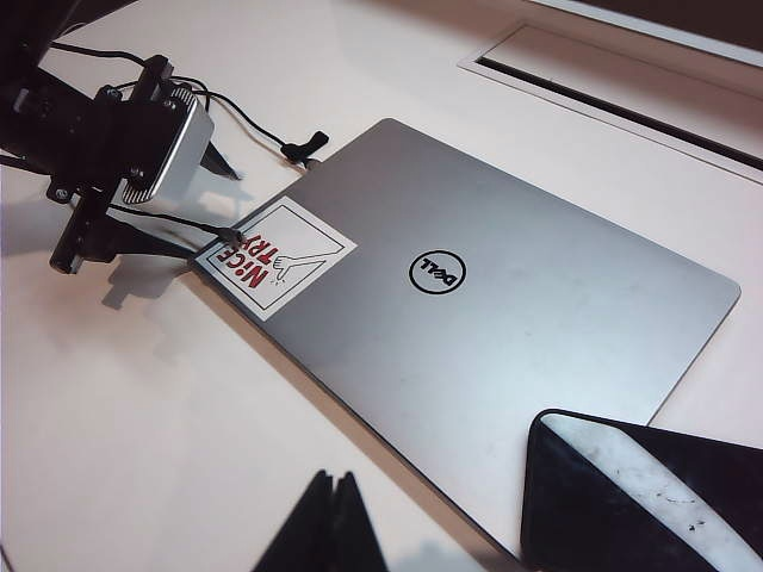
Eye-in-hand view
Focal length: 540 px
> Turn the image a quarter turn counterclockwise. Which of the silver Dell laptop or the phone would then be further left? Return JSON.
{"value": "the silver Dell laptop"}
> Reading the picture as a north-up map, is the phone further south than the silver Dell laptop? Return JSON.
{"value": "yes"}
> From this camera angle, which side of the silver Dell laptop should you search to find the phone: right or left? Return JSON.
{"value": "right"}
> If you covered the left half of this photo with your hand, would most of the phone still be visible? Return JSON.
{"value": "yes"}
> Relative to the gripper in the camera image, which side does the silver Dell laptop occupy, right or left? Return JSON.
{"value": "right"}
